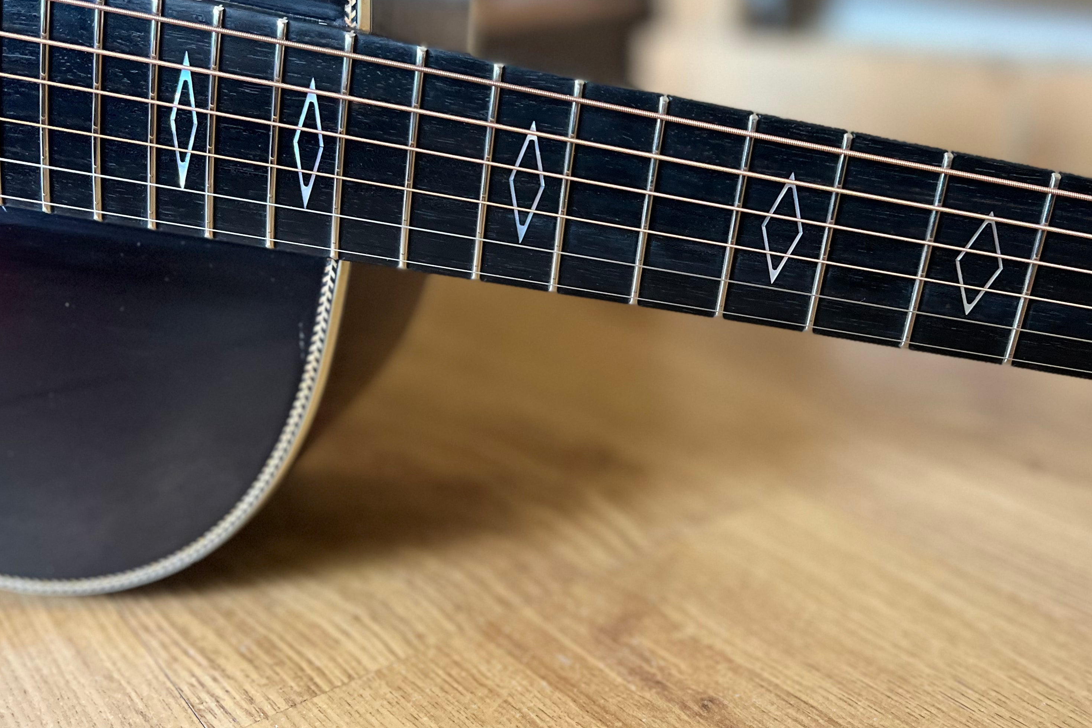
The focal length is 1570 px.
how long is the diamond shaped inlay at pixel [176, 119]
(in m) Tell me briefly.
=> About 0.032 metres, I think.
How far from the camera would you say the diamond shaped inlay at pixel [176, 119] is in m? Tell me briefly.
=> 0.369 metres or so.
